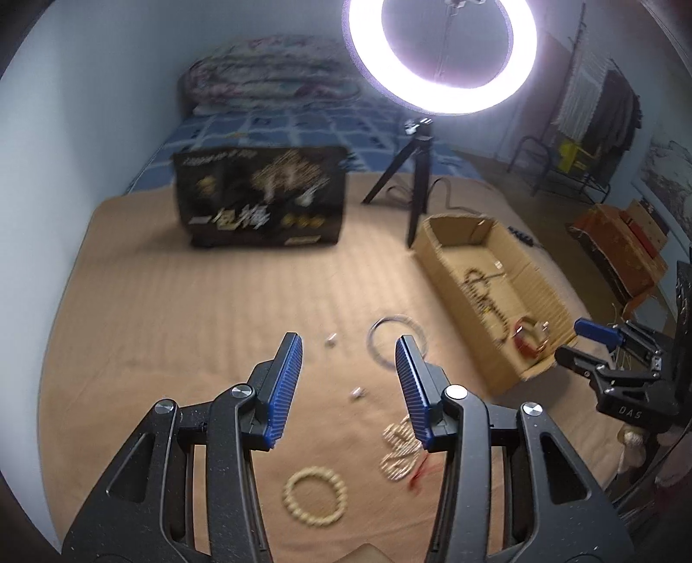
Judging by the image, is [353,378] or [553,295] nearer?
[353,378]

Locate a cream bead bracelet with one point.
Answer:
[315,487]

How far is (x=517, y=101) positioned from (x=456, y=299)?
215.4cm

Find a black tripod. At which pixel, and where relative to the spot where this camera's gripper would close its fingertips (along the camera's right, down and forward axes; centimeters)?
(418, 173), offset (10.7, -18.4, 24.1)

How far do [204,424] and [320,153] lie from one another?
30.9cm

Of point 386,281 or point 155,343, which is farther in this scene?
point 386,281

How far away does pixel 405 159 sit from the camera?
39.0 cm

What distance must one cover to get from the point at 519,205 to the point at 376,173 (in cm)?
128.8

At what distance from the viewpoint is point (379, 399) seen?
0.254 m

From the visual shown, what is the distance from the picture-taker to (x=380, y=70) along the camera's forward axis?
0.260 metres

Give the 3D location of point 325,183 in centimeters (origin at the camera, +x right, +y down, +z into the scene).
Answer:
(-2.7, -11.6, 33.3)

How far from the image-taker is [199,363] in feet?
0.806

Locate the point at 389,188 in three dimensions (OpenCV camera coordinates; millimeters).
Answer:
(87, -172, 521)

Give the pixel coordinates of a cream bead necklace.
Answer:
(400, 448)

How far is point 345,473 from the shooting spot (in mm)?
199

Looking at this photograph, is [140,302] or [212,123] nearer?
[140,302]

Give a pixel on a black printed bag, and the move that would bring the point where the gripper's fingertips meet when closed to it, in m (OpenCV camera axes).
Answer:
(260, 195), offset (-0.114, -0.136, 0.196)

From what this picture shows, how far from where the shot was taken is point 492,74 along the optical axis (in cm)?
24.8

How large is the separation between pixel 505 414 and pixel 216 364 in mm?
272

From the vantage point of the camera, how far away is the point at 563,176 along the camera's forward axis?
1886mm

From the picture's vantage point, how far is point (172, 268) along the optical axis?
1.049 feet
